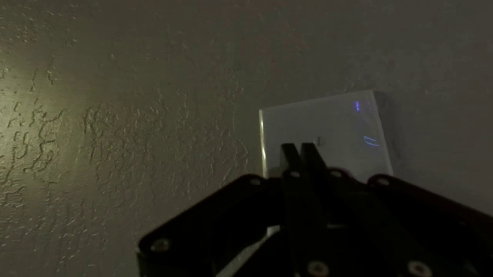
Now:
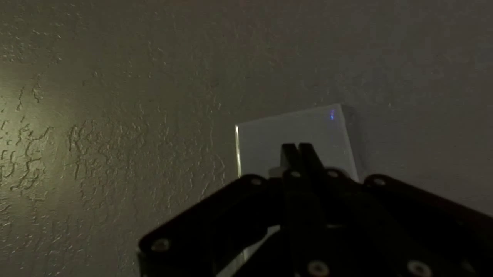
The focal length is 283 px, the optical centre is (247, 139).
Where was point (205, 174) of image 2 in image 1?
[226, 160]
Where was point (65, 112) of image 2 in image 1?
[80, 94]
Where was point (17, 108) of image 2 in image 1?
[31, 90]
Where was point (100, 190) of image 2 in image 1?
[116, 173]
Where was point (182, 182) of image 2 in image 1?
[203, 167]
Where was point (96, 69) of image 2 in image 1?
[112, 51]
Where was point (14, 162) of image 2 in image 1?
[27, 143]
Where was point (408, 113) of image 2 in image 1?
[446, 101]
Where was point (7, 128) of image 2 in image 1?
[20, 109]
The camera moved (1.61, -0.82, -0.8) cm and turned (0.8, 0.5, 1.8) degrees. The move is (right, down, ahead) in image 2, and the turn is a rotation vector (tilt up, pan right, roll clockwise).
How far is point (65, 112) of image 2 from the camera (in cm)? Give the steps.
In image 1: (80, 94)
Lens distortion: small
Without the rotation = (80, 94) rotated by (-0.8, -0.5, -1.8) degrees = (76, 103)
Shift in x = 76 - 65 = 11 px
Pixels from centre = 76 - 247 = -171 px
Depth = (focal length * move right - pixels from centre * move ahead) / shift = (283 * 1.61 - (-171) * (-0.8)) / 11 = (455.63 - 136.8) / 11 = 318.83 / 11 = 29.0 cm
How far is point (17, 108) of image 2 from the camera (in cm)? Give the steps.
In image 1: (31, 90)
Lens distortion: small
Without the rotation = (31, 90) rotated by (-0.8, -0.5, -1.8) degrees = (26, 101)
Shift in x = 26 - 17 = 9 px, too small to triangulate
Depth ≈ 32.5 cm
